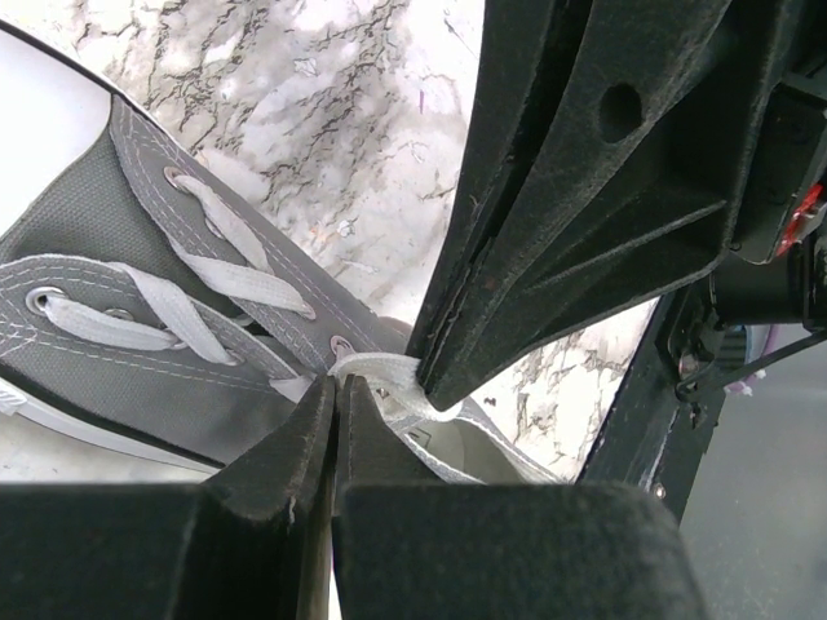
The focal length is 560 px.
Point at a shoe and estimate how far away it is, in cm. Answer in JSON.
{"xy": [38, 246], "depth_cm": 13.3}
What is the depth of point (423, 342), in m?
0.138
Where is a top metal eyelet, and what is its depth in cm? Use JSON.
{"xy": [38, 296], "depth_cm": 13.4}
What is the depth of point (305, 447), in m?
0.093
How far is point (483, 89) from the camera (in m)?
0.111
